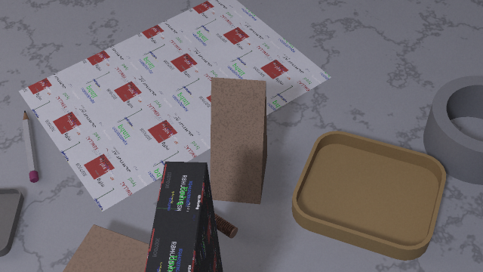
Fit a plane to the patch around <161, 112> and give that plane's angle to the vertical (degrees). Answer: Around 90°
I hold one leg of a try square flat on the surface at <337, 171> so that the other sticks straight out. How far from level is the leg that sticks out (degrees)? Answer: Around 90°
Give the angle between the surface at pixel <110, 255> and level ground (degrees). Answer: Around 0°
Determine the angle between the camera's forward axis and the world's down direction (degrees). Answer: Around 40°
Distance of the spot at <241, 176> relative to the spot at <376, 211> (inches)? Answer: Around 5 inches
